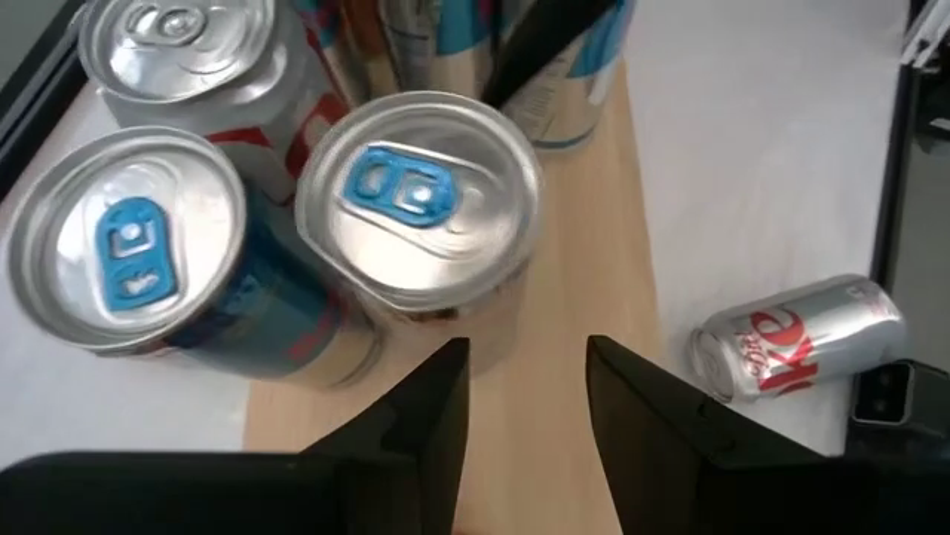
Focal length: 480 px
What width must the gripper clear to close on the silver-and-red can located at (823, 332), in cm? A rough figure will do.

6 cm

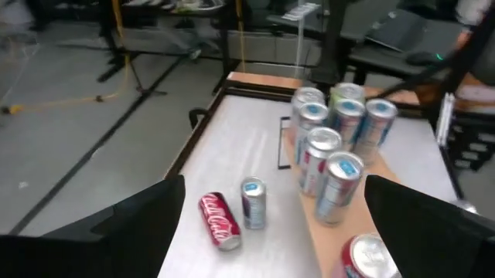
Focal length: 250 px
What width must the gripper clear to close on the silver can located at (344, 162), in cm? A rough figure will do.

4 cm

